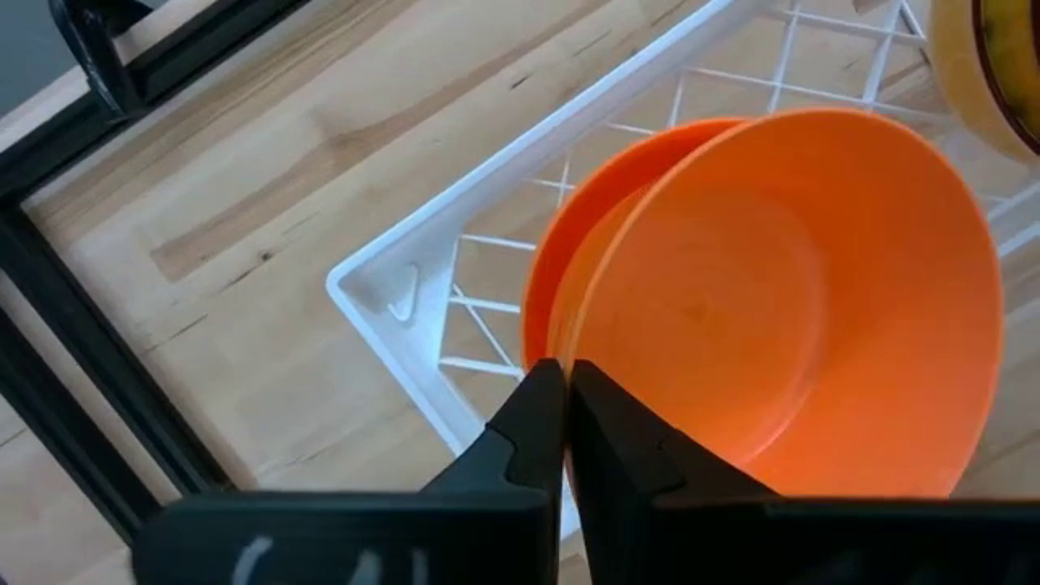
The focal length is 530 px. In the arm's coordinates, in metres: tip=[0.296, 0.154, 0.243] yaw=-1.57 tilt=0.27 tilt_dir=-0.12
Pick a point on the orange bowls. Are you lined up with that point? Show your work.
Orange bowls: pixel (780, 309)
Spot straight below the gripper: (528, 298)
Error right in the image ~ 0.067 m
Error up in the image ~ 0.011 m (as if seen from straight overhead; perspective puts the point's pixel below the landing spot)
Image right, in the arm's axes = (cos(yaw), sin(yaw)) = (cos(-1.57), sin(-1.57)) = (0.001, -1.000)
Image up, in the arm's axes = (-sin(yaw), cos(yaw)) = (1.000, 0.001)
Move = error right * image right + error up * image up = 0.067 * (0.001, -1.000) + 0.011 * (1.000, 0.001) = (0.011, -0.067) m
New position = tip + move = (0.296, 0.154) + (0.011, -0.067) = (0.307, 0.087) m
Distance to move = sqrt(0.011**2 + (-0.067)**2) = 0.068 m
Lined up (within 0.02 m)? 0.068 >= 0.02, so no
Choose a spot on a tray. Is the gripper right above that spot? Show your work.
Tray: pixel (407, 293)
Spot straight below the gripper: (528, 298)
Error right in the image ~ -0.053 m
Error up in the image ~ 0.013 m
Image right, in the arm's axes = (cos(yaw), sin(yaw)) = (cos(-1.57), sin(-1.57)) = (0.001, -1.000)
Image up, in the arm's axes = (-sin(yaw), cos(yaw)) = (1.000, 0.001)
Move = error right * image right + error up * image up = -0.053 * (0.001, -1.000) + 0.013 * (1.000, 0.001) = (0.013, 0.053) m
New position = tip + move = (0.296, 0.154) + (0.013, 0.053) = (0.309, 0.207) m
Distance to move = sqrt(0.013**2 + 0.053**2) = 0.055 m
Lined up (within 0.02 m)? 0.055 >= 0.02, so no
